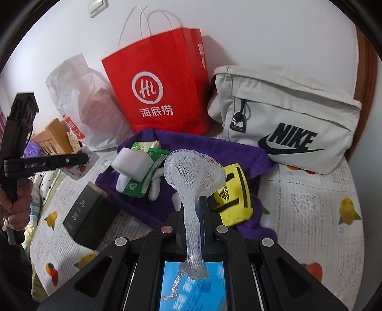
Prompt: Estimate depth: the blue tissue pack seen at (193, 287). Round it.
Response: About 12 cm from the camera.

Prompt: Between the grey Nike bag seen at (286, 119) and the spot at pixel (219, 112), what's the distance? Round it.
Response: Estimated: 15 cm.

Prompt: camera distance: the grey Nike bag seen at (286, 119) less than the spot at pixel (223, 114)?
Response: Yes

